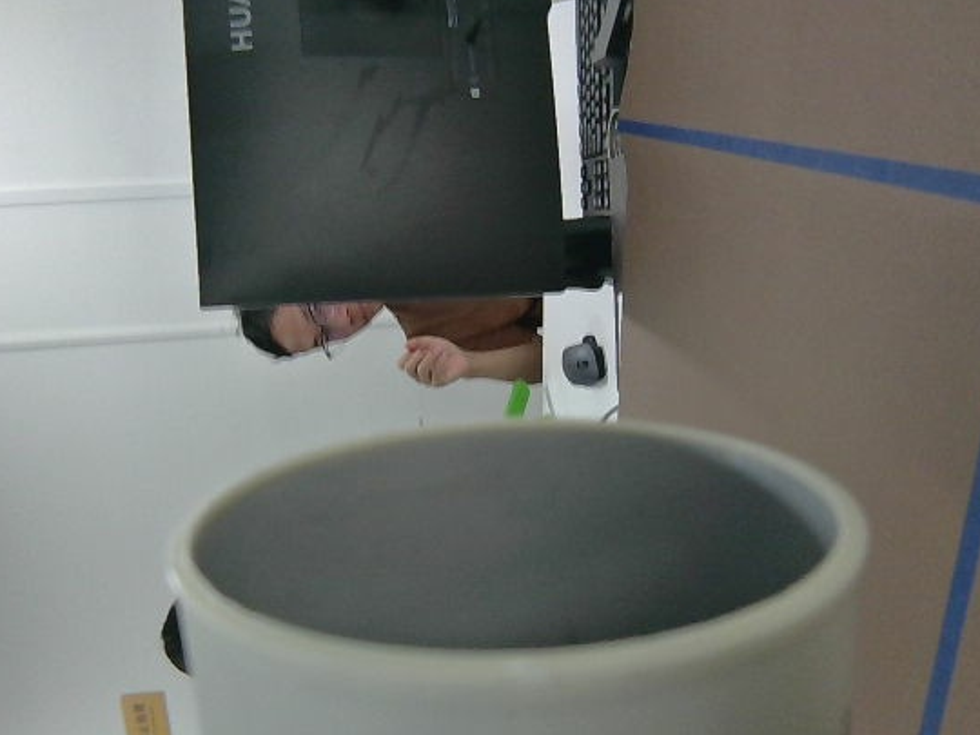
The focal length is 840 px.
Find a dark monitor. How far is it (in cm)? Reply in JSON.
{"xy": [374, 131], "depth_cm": 71.7}
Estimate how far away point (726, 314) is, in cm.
50.7
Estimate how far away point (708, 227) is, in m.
0.52
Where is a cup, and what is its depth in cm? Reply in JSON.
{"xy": [514, 625], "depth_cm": 14.2}
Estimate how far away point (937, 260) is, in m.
0.33
